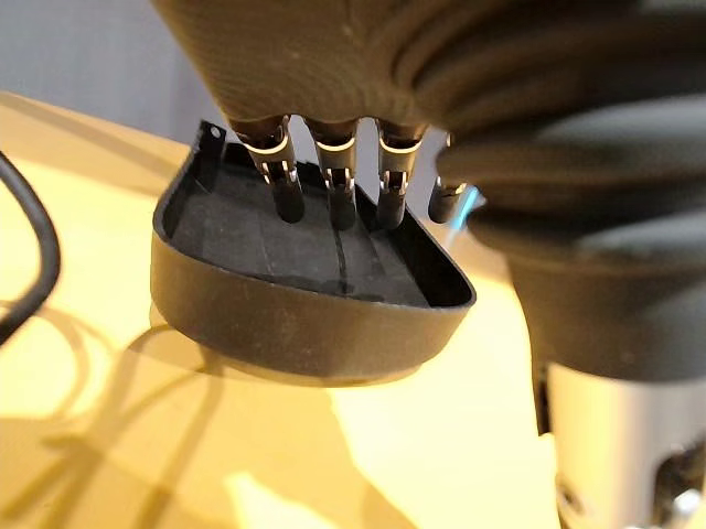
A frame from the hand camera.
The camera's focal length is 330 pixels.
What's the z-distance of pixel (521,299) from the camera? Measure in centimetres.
About 6.5 centimetres.

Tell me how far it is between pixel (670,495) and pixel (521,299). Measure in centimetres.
I'd say 4.4 centimetres.

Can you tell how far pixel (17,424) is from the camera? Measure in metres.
I'd estimate 0.091 metres.

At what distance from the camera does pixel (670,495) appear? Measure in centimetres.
5.9 centimetres or so.

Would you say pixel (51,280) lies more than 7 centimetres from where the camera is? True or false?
True

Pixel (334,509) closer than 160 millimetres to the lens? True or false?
True

